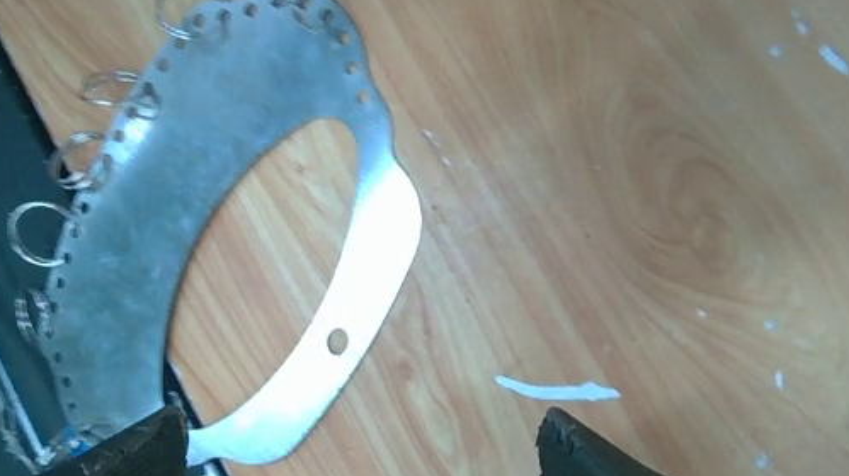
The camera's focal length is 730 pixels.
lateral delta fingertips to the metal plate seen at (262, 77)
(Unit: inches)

Left 1.4 in.

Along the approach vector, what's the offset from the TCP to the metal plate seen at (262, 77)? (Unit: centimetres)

13.0 cm.

